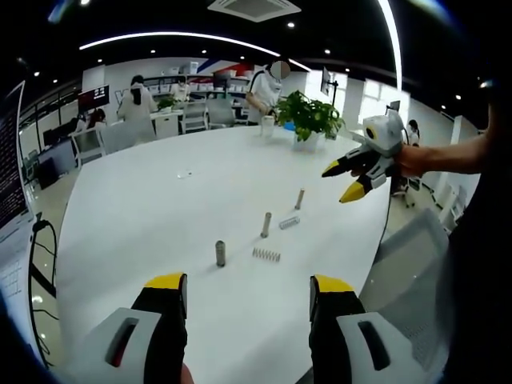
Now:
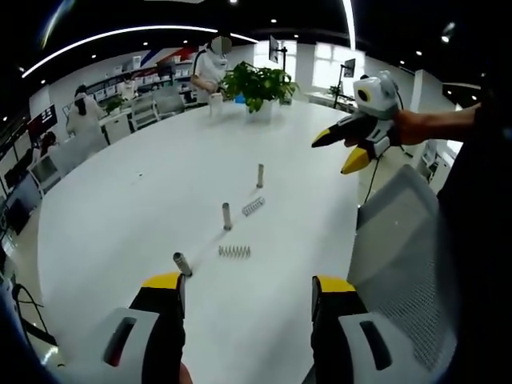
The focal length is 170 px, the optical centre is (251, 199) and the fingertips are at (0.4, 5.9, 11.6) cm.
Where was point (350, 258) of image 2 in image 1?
[364, 282]
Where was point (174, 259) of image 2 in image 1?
[215, 245]
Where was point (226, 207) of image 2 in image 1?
[268, 216]
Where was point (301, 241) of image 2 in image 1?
[325, 259]
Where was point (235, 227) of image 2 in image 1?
[270, 236]
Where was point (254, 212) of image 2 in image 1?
[288, 227]
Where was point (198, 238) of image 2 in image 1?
[237, 237]
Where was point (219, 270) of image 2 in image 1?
[251, 267]
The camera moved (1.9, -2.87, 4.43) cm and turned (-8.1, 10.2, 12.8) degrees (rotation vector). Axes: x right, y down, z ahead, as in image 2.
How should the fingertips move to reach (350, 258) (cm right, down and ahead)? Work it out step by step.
Same point in image 1: (364, 282)
Lens distortion: too large to triangulate
Depth by eye ~ 25.6 cm
Right of the camera ~ 18.0 cm
Down from the camera ~ 10.6 cm
From the fingertips = (right, down, depth) - fingertips = (18.0, 10.6, 25.6) - (0.4, 5.9, 11.6) = (17.6, 4.7, 14.0) cm
Would closing now pinch that exact spot? no
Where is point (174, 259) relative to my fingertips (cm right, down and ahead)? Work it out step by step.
Same point in image 1: (215, 245)
Lens distortion: too large to triangulate
Depth by eye ~ 19.6 cm
Right of the camera ~ -10.2 cm
Down from the camera ~ 7.9 cm
From the fingertips = (right, down, depth) - fingertips = (-10.2, 7.9, 19.6) - (0.4, 5.9, 11.6) = (-10.6, 2.0, 8.0) cm
Would closing now pinch that exact spot? no
